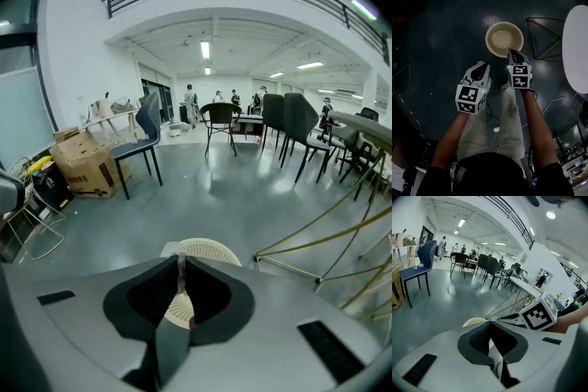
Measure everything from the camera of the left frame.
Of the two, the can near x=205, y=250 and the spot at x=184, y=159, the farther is the spot at x=184, y=159.
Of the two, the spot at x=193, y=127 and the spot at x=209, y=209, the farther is the spot at x=193, y=127.
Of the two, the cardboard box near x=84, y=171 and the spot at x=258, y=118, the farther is the spot at x=258, y=118.
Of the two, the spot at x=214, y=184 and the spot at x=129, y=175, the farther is the spot at x=129, y=175.
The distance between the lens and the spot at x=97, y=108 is 96.9 cm.
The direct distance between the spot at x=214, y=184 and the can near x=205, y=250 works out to 80.9 cm.
